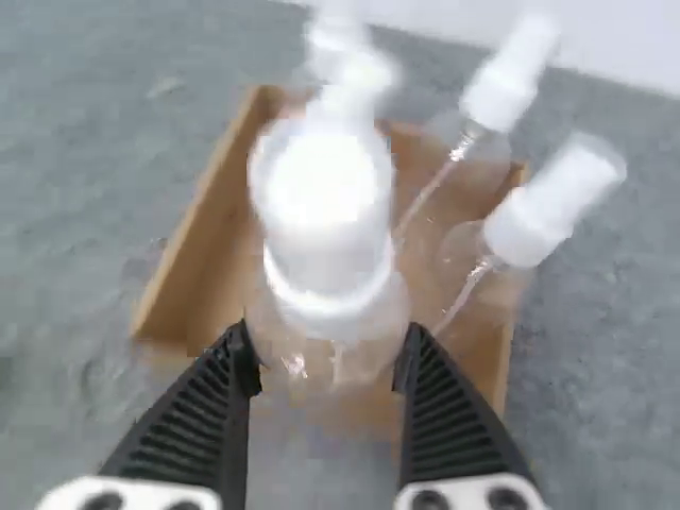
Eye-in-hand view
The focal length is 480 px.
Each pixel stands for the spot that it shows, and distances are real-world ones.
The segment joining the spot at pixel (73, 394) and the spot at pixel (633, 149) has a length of 41 cm.
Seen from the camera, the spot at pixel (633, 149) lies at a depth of 38 cm.
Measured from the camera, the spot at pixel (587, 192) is 14 cm away.
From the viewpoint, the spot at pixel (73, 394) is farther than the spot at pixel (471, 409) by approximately 13 cm.
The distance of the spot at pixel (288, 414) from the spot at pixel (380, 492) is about 6 cm.
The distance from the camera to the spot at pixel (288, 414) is 23 cm.
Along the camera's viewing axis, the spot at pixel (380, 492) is 22 cm out.
